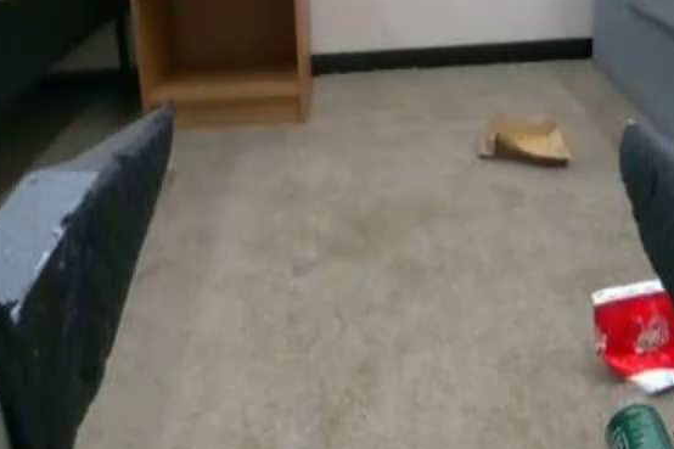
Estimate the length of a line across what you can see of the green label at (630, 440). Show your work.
Real span ≈ 5.7 cm
Edge pixels: (608, 448), (665, 429)
Span in the image = √((665 - 608)² + (448 - 429)²) = 60 px
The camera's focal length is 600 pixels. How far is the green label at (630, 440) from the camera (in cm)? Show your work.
Depth = focal length · real span / span in the image = 600 · 5.7 / 60 = 57.0 cm
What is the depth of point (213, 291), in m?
0.925
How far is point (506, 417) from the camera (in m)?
0.701
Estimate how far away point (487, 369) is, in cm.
76.8
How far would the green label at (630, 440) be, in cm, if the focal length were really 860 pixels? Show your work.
Depth = focal length · real span / span in the image = 860 · 5.7 / 60 = 81.7 cm
